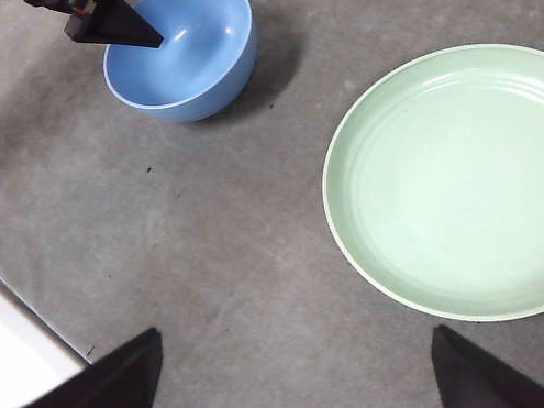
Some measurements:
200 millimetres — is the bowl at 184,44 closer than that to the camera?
no
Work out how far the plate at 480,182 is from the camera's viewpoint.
337 millimetres
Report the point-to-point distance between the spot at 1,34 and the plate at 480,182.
558 millimetres
